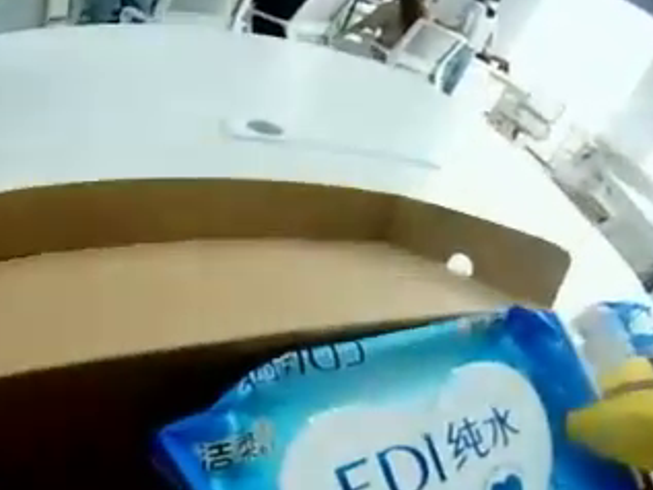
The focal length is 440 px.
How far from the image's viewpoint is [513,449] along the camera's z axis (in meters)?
0.14

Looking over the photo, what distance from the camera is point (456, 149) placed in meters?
0.70

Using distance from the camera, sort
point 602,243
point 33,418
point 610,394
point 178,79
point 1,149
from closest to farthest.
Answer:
point 33,418
point 610,394
point 1,149
point 178,79
point 602,243

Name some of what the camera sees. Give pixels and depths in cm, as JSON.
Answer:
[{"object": "blue wipes pack", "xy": [425, 476], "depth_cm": 11.8}]

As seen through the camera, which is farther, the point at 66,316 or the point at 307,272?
the point at 307,272

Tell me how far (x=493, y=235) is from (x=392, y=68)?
0.96 meters

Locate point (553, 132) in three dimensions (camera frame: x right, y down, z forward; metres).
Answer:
(2.397, -1.388, 4.185)

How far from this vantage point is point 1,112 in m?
0.37

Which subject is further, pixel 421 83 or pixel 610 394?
pixel 421 83

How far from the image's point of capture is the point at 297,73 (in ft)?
2.40

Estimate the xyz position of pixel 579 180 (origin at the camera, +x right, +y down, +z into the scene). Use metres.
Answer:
(2.632, -0.887, 4.052)

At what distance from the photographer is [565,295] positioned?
18.25 inches

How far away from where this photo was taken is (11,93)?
1.352ft

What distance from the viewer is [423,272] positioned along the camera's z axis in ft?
0.81

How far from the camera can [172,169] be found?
354 millimetres

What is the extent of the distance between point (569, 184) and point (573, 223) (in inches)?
160.79

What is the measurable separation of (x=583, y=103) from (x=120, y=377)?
5115 millimetres

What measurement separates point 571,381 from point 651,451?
4.7 centimetres
